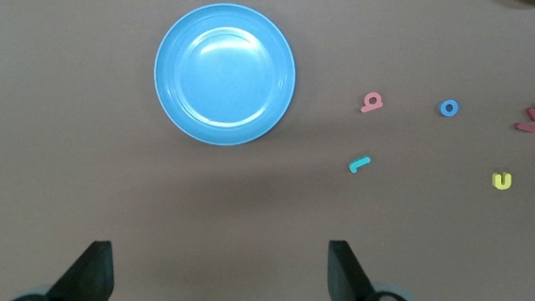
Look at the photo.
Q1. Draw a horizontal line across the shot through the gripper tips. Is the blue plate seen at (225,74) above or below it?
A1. Above

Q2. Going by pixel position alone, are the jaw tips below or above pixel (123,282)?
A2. Above

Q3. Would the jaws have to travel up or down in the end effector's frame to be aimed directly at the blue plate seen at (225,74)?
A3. Up

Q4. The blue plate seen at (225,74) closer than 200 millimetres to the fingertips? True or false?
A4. False

